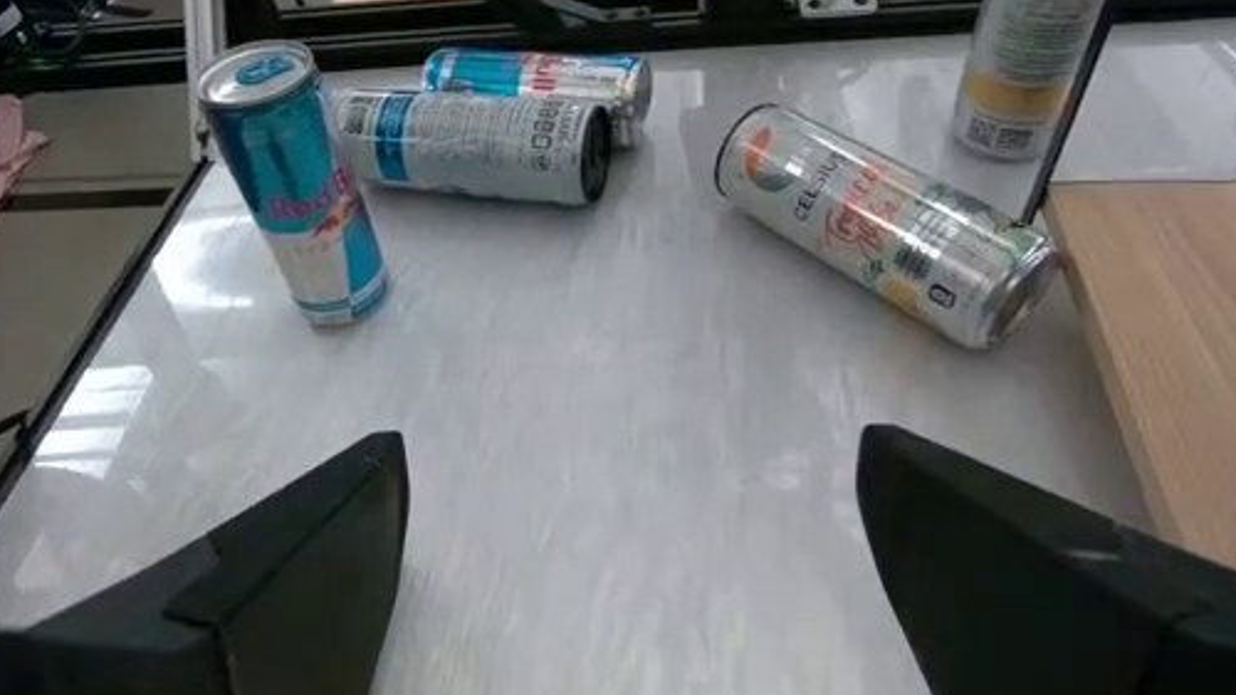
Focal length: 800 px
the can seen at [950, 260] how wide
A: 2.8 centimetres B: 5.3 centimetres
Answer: B: 5.3 centimetres
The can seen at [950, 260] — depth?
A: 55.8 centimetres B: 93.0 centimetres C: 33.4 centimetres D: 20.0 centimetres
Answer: C: 33.4 centimetres
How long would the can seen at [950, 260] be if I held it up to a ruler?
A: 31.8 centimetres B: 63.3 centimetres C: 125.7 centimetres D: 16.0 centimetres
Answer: D: 16.0 centimetres
